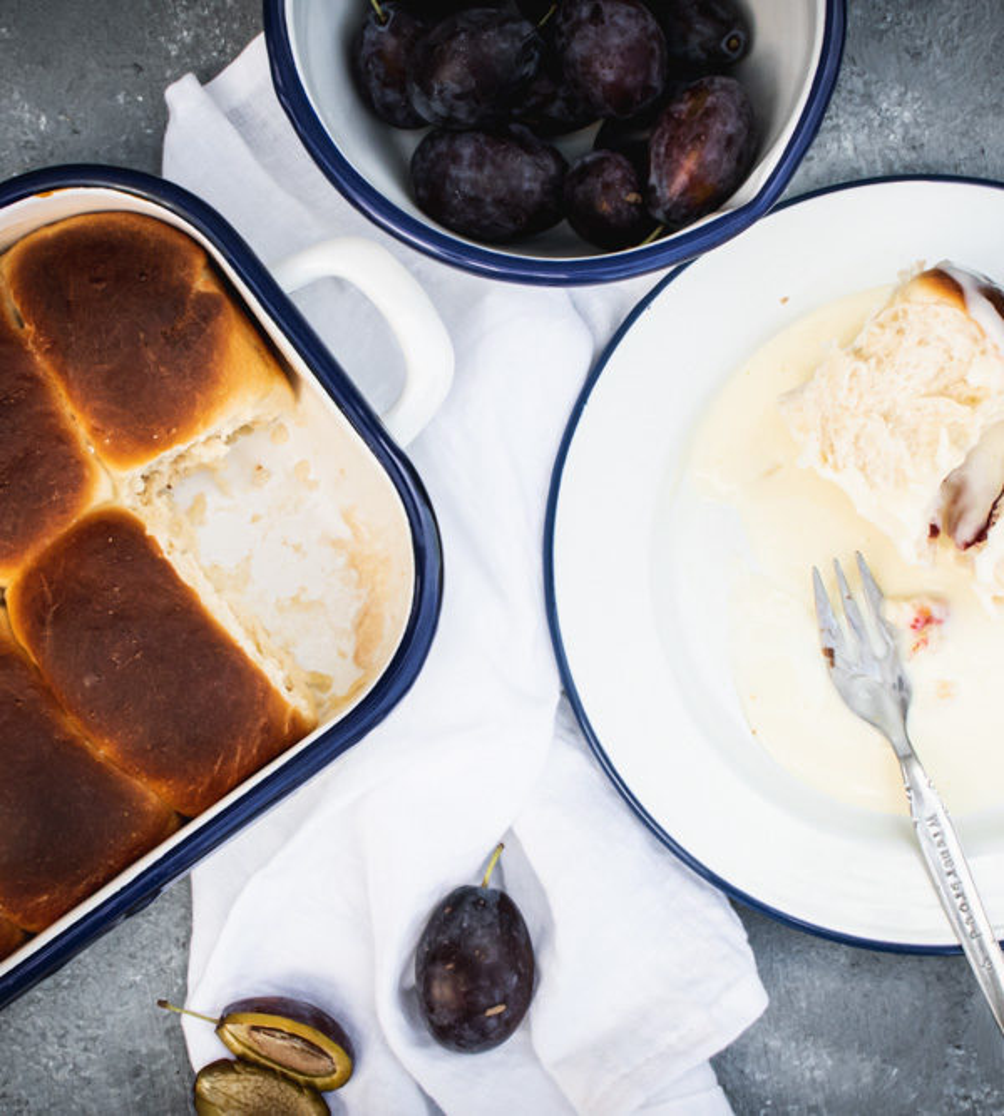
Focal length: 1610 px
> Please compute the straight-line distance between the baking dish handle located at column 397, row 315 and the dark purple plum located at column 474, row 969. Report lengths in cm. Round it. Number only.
18
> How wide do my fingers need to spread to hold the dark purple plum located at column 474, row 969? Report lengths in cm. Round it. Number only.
3
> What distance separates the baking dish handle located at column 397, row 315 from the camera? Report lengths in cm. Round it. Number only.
40
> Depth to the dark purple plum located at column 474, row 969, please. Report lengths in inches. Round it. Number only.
18
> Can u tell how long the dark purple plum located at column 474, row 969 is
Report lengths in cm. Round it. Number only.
6
